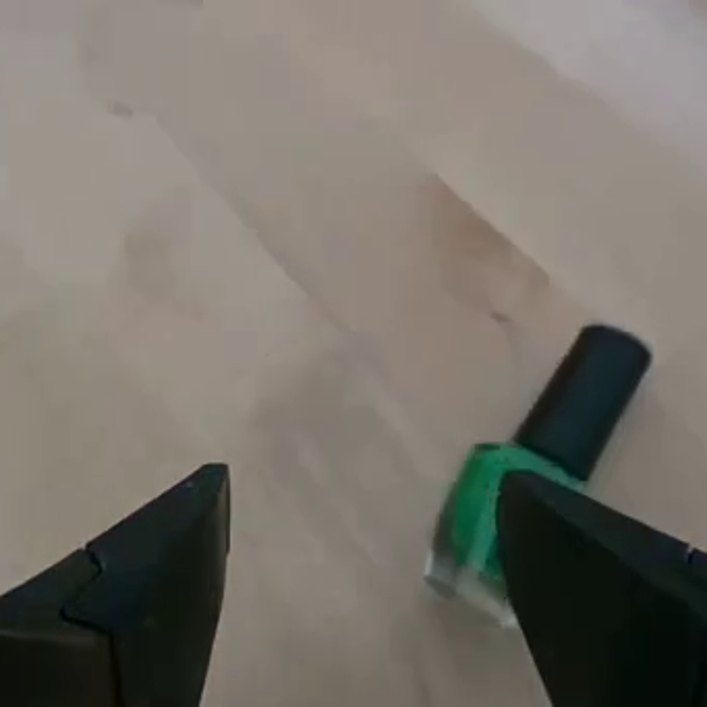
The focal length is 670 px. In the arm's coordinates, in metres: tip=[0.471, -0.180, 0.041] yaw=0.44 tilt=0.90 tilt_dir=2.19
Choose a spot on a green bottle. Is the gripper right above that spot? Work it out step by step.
Green bottle: at (560, 442)
Going straight down, the gripper lands at: (381, 550)
Error right in the picture ~ 0.038 m
Error up in the picture ~ 0.017 m
Picture right, in the arm's axes = (cos(yaw), sin(yaw)) = (cos(0.44), sin(0.44)) = (0.905, 0.426)
Picture up, in the arm's axes = (-sin(yaw), cos(yaw)) = (-0.426, 0.905)
Move = error right * picture right + error up * picture up = 0.038 * (0.905, 0.426) + 0.017 * (-0.426, 0.905) = (0.027, 0.032) m
New position = tip + move = (0.471, -0.180) + (0.027, 0.032) = (0.498, -0.148) m
Distance to move = sqrt(0.027**2 + 0.032**2) = 0.042 m
Lined up (within 0.02 m)? 0.042 >= 0.02, so no
